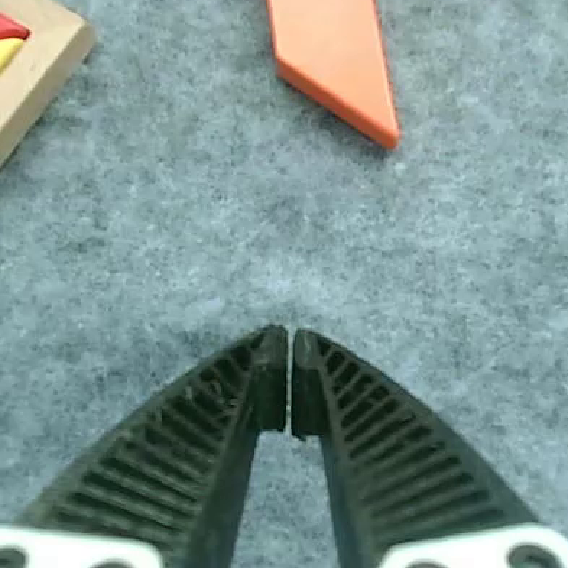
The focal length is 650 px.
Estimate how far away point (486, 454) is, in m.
0.14
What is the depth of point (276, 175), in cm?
15.4
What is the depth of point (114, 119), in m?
0.16
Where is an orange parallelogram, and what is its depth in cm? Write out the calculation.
Pixel: (324, 12)
Edge pixels: (271, 28), (376, 8)
Size in pixels = √((376 − 271)² + (28 − 8)²) = 107 px
Physical size ≈ 2.6 cm
Depth = focal length × physical size / size in pixels = 650 × 2.6 / 107 = 15.8 cm
